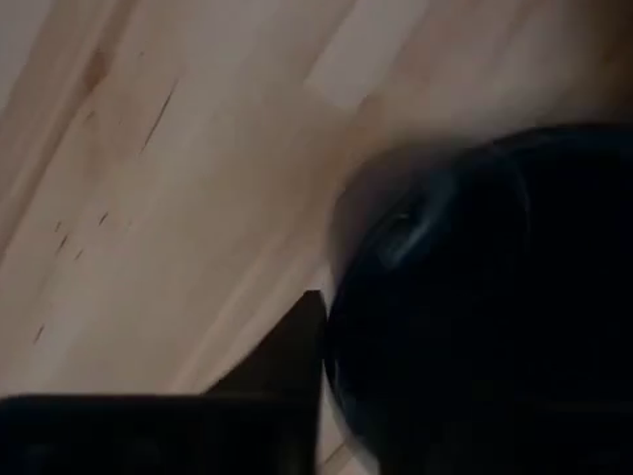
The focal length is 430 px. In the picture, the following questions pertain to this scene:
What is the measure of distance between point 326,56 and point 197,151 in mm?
57

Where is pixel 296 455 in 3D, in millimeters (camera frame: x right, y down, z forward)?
(-2, 25, 49)

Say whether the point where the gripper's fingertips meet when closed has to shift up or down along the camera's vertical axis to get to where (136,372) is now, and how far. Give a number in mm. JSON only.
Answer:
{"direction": "down", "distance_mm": 36}

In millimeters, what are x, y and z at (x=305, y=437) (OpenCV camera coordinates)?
(-2, 28, 59)

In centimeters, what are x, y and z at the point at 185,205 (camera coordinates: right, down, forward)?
(-4.9, -1.2, 15.9)

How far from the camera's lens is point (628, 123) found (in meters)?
0.161

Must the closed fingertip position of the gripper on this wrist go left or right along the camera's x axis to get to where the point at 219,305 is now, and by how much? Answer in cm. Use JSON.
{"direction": "left", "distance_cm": 4.6}

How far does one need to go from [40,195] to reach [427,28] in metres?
0.151

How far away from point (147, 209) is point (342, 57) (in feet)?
0.293

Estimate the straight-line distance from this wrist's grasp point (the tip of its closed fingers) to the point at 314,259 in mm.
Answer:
60

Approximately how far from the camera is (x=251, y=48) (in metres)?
0.146

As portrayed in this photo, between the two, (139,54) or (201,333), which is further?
(201,333)

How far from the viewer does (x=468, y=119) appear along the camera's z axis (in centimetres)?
15.7

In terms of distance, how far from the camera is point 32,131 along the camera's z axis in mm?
146

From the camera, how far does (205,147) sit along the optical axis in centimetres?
15.4

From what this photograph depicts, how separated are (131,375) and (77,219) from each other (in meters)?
0.068

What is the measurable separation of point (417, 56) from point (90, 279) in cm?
14.7

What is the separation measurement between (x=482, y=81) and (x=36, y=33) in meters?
0.153

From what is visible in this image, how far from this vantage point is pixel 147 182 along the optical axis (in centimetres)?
15.5

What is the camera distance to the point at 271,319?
174 mm

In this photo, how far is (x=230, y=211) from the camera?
161 millimetres

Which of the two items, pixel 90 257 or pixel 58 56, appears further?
pixel 90 257

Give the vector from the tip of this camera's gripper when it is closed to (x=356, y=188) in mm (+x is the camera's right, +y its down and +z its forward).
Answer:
(8, -39, 52)

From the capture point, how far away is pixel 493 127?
159 mm
